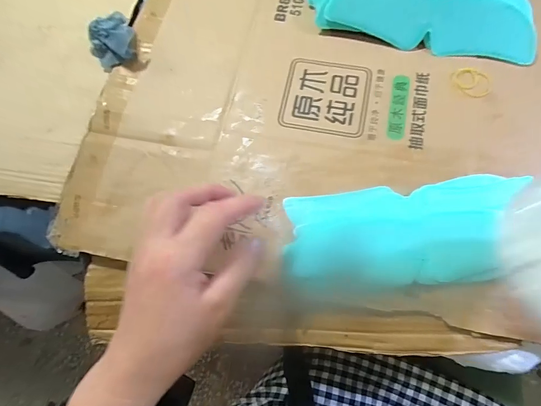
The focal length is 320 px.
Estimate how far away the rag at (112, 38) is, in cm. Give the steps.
Endpoints: (111, 13), (110, 71)
Physical span ≈ 6.4 cm
Span in pixels = √((111 - 110)² + (71 - 13)²) = 58 px
Depth = focal length · physical span / span in pixels = 320 · 6.4 / 58 = 35.3 cm
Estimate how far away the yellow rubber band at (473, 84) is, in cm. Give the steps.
Endpoints: (453, 73), (489, 92)
Physical span ≈ 4.3 cm
Span in pixels = √((489 - 453)² + (92 - 73)²) = 41 px
Depth = focal length · physical span / span in pixels = 320 · 4.3 / 41 = 33.6 cm
